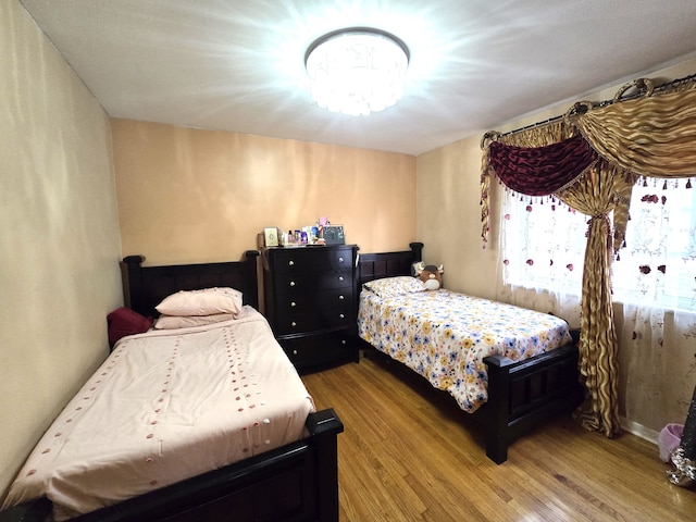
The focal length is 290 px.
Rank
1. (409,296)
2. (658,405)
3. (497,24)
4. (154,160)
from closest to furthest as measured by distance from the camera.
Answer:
(497,24) < (658,405) < (154,160) < (409,296)

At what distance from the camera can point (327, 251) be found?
9.38 ft

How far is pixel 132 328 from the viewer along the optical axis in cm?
204

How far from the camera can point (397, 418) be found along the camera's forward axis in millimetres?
2178

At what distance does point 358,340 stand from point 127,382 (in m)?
2.14

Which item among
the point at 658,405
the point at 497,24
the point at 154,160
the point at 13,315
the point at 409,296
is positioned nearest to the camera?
the point at 13,315

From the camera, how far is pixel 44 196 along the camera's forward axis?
4.23ft

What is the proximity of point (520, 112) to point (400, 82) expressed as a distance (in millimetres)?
1439

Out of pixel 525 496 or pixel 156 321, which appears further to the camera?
pixel 156 321

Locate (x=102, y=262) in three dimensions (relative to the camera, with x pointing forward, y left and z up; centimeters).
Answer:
(197, 165, -1)

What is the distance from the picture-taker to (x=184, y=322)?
2.23m

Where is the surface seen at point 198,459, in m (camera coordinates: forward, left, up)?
(1.03, 0.53, -0.70)

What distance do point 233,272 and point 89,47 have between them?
1789 mm

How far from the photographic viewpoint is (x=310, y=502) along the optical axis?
3.88 feet

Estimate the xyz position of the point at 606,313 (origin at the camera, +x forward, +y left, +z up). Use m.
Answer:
(1.95, -1.72, -0.35)

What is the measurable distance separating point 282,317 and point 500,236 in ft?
7.16

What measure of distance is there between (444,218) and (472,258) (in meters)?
0.60

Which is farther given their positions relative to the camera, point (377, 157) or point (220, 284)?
point (377, 157)

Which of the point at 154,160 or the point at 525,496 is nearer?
the point at 525,496

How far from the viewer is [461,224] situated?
3182mm

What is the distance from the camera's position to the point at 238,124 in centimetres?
258

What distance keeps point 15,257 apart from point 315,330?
214cm

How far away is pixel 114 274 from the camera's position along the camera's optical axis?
2.23 meters
